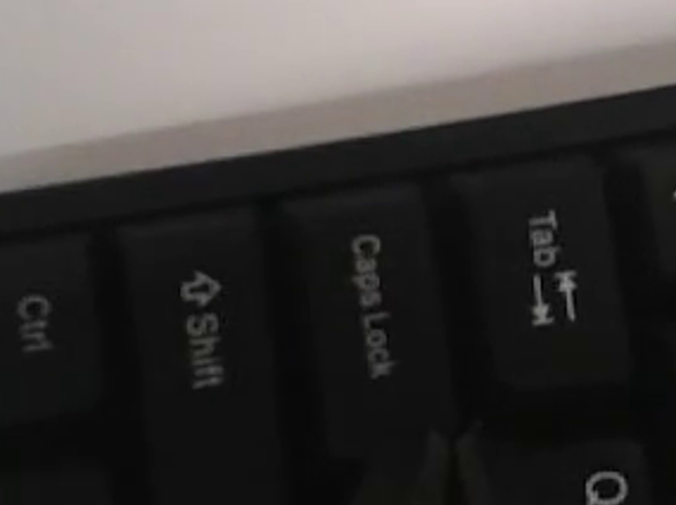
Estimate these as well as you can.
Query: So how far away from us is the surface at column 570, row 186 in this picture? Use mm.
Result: 126 mm, roughly.
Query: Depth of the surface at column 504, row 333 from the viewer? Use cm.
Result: 12 cm from the camera.
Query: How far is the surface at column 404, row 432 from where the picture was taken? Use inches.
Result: The camera is 5 in from the surface at column 404, row 432.
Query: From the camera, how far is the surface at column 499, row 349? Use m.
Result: I'd estimate 0.12 m.
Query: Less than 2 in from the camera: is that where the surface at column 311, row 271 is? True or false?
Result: false
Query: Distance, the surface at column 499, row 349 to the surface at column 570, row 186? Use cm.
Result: Just about 2 cm.
